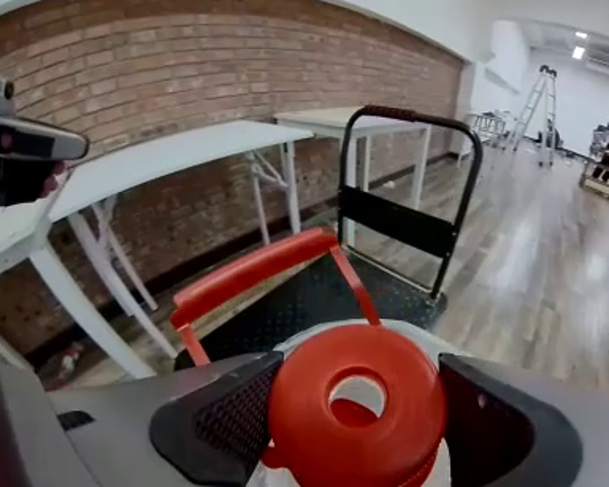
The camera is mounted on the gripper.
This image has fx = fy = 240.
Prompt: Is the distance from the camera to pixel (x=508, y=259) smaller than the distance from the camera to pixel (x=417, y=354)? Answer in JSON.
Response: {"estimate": false}

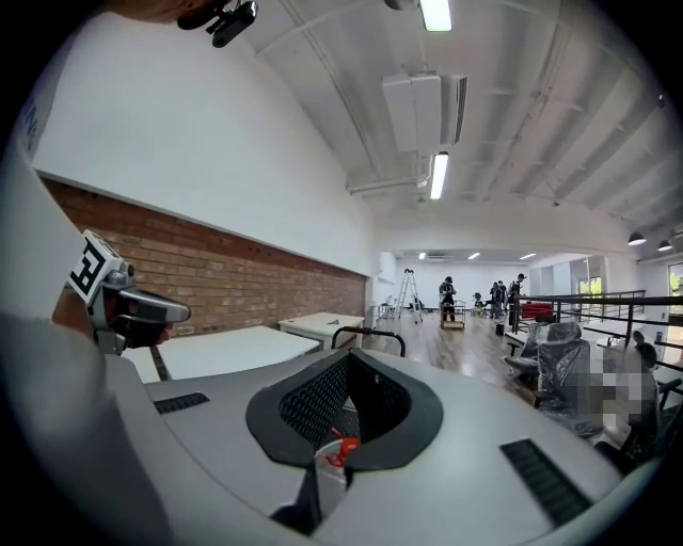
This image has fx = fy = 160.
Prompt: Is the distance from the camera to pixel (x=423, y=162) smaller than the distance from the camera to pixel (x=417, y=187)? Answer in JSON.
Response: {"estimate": true}

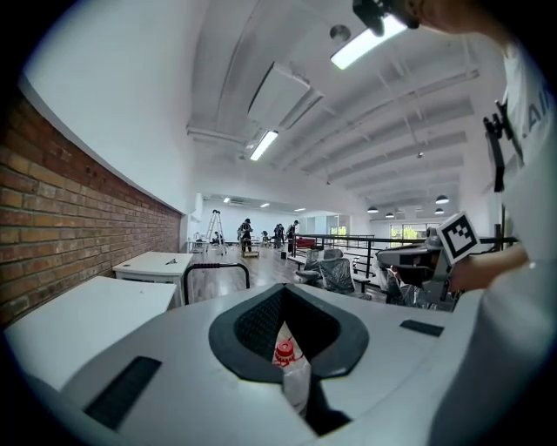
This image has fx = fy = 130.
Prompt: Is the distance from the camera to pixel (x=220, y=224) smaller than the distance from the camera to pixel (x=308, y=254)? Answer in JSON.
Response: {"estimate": false}

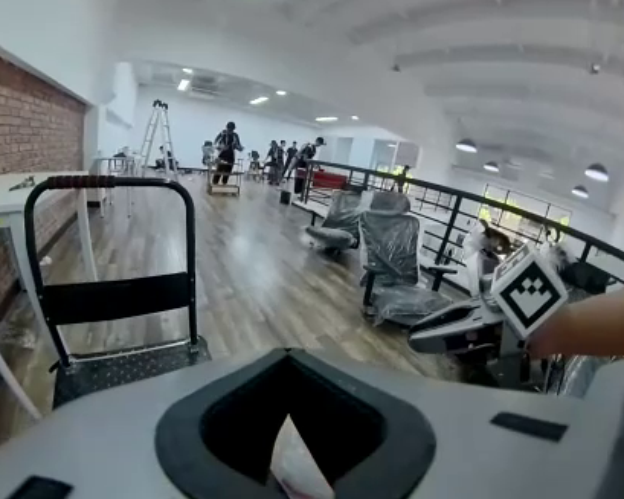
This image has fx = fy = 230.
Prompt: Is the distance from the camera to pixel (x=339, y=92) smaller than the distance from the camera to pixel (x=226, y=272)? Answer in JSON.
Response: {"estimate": false}

